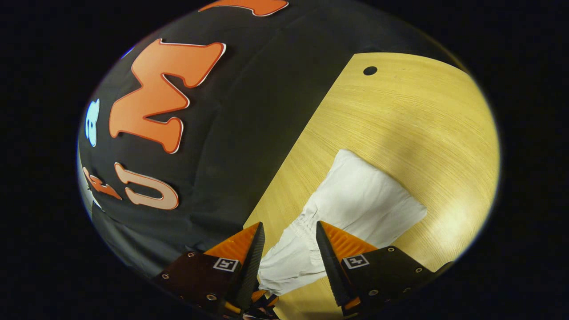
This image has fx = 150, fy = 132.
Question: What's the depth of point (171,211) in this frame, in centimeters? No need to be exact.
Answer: 44 centimeters or so.

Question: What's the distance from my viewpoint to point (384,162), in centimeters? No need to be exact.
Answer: Close to 23 centimeters.

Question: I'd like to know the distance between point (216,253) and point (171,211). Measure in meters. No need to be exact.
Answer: About 0.61 meters apart.

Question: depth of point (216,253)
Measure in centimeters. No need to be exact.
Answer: Depth: 8 centimeters.

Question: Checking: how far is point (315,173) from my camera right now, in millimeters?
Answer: It's about 396 millimeters away.

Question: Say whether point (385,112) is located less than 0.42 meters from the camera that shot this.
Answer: Yes.

